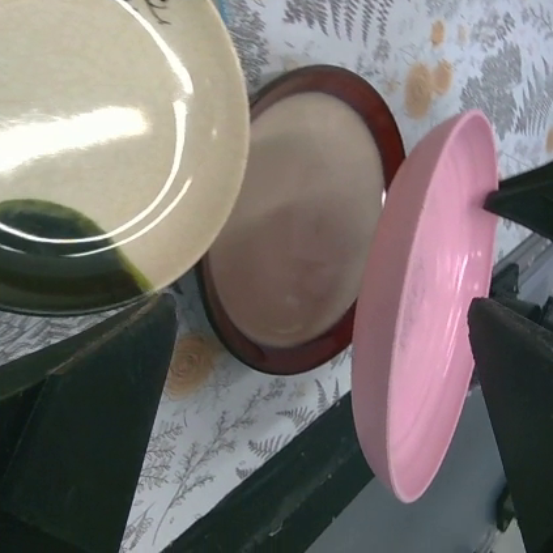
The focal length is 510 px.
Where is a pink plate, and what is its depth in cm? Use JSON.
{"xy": [430, 259], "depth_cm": 29.3}
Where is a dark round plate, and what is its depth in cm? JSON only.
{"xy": [340, 83], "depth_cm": 32.9}
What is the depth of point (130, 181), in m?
0.213
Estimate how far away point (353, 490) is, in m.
0.485
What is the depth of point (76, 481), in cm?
9.1
